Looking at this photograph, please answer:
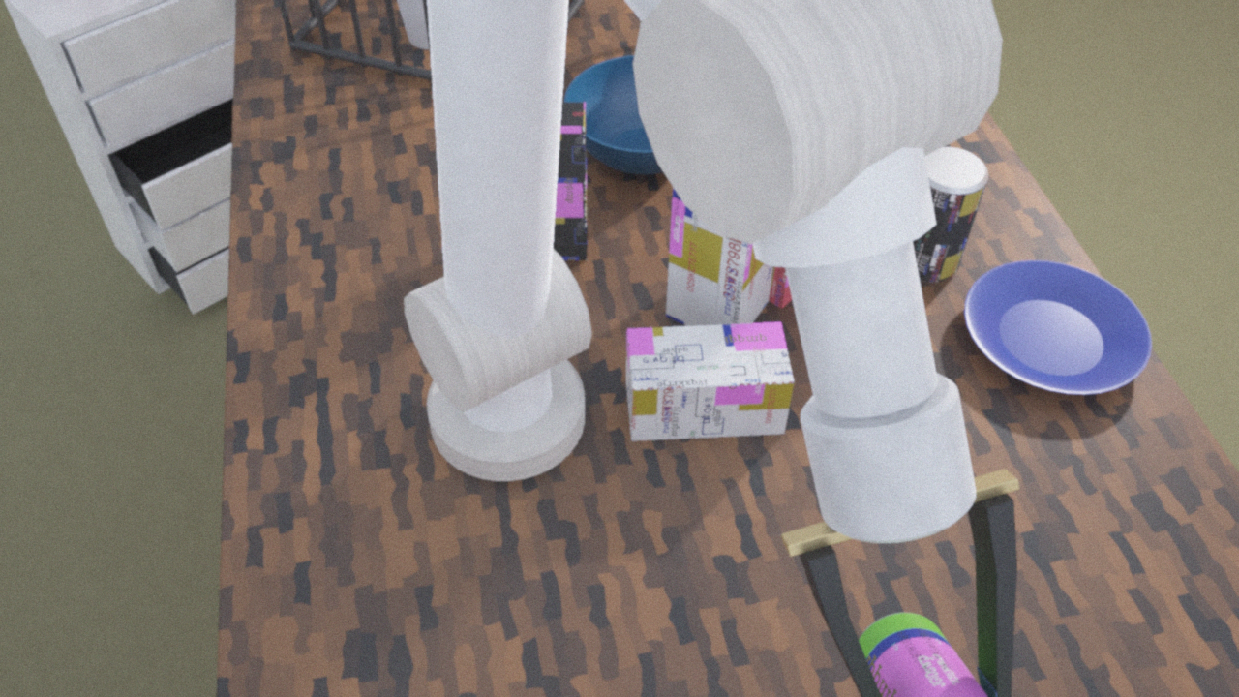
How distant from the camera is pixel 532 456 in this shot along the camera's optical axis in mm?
925

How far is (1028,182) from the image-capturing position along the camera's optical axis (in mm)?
1207

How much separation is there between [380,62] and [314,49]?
89 mm

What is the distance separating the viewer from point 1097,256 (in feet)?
7.629

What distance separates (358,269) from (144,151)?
120.7 cm

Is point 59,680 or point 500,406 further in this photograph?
point 59,680

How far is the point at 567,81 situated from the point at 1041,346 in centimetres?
61.6

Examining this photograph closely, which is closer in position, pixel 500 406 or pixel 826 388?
pixel 826 388

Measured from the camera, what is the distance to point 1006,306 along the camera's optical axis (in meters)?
1.077

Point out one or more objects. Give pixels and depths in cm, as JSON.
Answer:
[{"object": "box", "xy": [708, 380], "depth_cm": 92.8}, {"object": "plate", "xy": [1058, 327], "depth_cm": 106.1}]

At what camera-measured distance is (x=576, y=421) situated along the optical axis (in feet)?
3.111

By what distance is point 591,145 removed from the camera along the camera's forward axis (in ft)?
3.788

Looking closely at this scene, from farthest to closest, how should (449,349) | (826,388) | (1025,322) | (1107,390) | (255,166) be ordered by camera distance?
(255,166) → (1025,322) → (1107,390) → (449,349) → (826,388)

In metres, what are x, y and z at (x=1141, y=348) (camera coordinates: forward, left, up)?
(1.023, -0.477, 0.000)

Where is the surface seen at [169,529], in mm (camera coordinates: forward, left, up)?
(1875, 752, -302)

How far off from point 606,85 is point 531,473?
50.6 cm

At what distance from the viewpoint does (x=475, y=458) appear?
0.923m

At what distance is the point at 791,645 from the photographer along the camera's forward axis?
2.786 feet
